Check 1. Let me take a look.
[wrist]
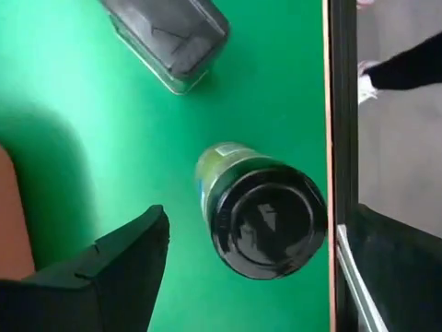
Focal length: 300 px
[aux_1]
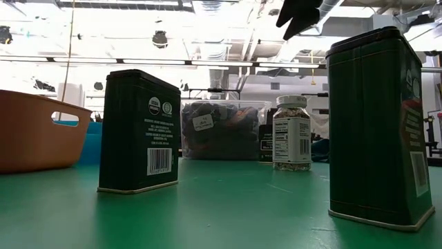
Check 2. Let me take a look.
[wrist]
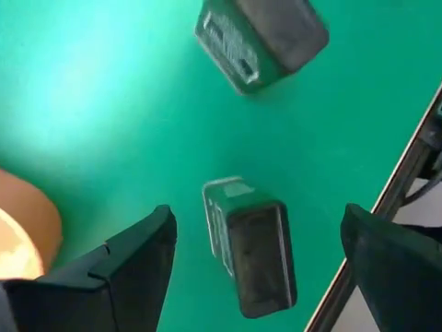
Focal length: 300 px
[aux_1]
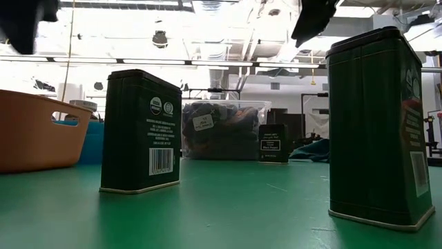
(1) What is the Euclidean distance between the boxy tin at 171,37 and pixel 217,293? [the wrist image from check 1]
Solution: 7.4 inches
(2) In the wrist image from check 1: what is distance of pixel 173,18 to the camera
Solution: 4.3 inches
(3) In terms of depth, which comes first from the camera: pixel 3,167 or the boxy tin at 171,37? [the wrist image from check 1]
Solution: the boxy tin at 171,37
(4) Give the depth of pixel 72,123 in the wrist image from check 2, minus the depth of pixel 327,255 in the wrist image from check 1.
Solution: -1.4 inches
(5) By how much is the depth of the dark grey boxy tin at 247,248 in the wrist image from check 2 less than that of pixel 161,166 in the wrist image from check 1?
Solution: 2.5 inches
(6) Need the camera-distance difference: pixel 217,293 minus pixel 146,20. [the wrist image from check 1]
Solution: 4.7 inches
